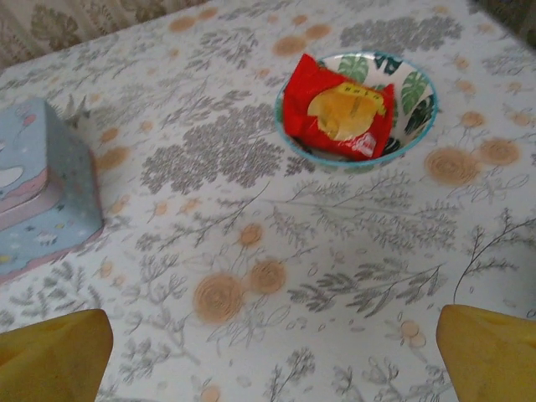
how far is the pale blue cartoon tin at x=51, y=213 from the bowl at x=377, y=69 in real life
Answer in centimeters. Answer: Straight-line distance, the bowl at x=377, y=69 to the pale blue cartoon tin at x=51, y=213: 29.4 cm.
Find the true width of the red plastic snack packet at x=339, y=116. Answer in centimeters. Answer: The width of the red plastic snack packet at x=339, y=116 is 9.3 cm.
